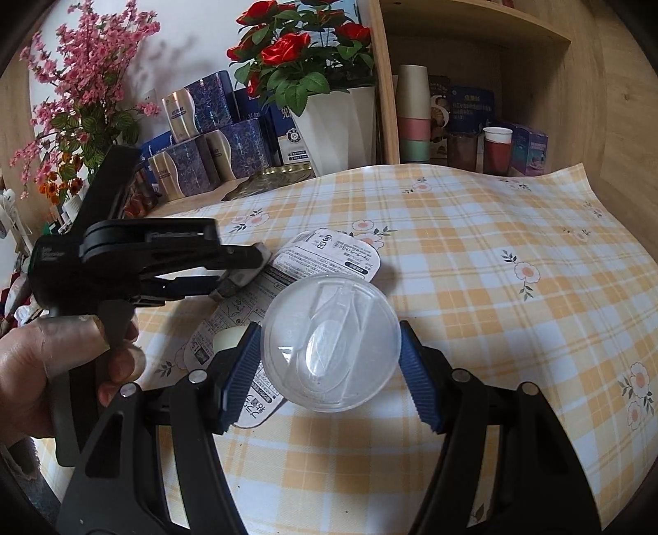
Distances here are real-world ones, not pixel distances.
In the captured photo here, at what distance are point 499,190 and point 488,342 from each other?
0.302 metres

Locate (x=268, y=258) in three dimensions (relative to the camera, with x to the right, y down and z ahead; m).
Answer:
(-0.054, -0.005, 0.222)

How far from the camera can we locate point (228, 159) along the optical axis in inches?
25.02

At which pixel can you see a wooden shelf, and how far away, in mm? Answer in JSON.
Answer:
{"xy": [473, 82], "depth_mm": 505}

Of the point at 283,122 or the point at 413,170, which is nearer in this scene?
the point at 413,170

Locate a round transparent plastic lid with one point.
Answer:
(330, 343)

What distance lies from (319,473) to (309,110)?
461 millimetres

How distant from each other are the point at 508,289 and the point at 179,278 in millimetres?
300

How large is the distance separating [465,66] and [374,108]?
1.387 ft

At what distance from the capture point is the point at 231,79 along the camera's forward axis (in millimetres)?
578

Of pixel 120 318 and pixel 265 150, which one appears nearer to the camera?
pixel 120 318

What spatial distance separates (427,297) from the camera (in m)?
0.198

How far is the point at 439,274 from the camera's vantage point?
21.6cm

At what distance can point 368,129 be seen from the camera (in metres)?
0.418

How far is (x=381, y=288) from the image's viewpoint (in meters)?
0.215

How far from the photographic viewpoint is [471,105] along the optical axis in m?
0.514

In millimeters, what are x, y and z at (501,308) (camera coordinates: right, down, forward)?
(141, 36, 172)

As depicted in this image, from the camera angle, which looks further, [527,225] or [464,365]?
[527,225]

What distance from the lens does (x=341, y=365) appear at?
10.4 centimetres
